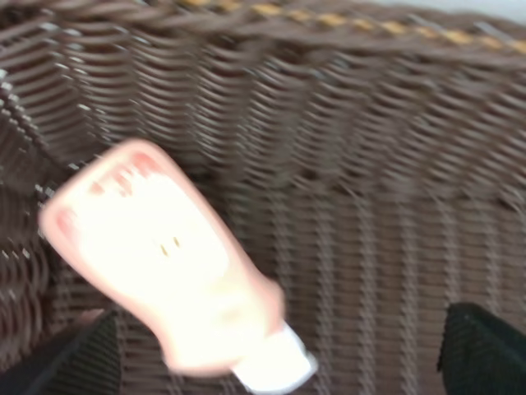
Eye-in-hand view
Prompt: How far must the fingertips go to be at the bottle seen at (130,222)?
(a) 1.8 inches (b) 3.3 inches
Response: (b) 3.3 inches

